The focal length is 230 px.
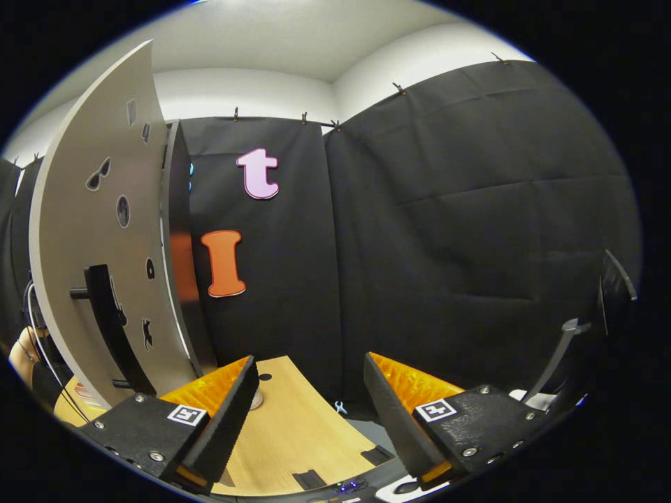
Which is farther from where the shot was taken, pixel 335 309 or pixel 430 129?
pixel 335 309

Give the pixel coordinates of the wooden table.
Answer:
(291, 425)

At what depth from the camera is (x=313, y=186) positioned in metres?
0.48

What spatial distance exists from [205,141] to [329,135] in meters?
0.31

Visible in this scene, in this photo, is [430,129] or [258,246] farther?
[258,246]

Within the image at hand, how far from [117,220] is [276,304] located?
0.39 meters

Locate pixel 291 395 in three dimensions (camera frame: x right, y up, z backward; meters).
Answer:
(-0.061, -0.254, -0.275)

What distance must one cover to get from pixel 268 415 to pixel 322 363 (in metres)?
0.28

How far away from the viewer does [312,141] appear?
49.1 centimetres

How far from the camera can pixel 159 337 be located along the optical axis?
11.0 cm

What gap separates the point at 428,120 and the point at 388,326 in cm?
43.2

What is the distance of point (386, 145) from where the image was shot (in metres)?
0.38

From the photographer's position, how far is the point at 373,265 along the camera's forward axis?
44.0 cm

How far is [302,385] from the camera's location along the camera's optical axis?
0.30 metres

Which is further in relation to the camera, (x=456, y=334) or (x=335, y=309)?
(x=335, y=309)

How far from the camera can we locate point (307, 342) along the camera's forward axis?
468 mm

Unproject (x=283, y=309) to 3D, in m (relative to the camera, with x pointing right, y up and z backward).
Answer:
(-0.107, -0.137, -0.441)

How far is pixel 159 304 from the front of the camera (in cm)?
12.8
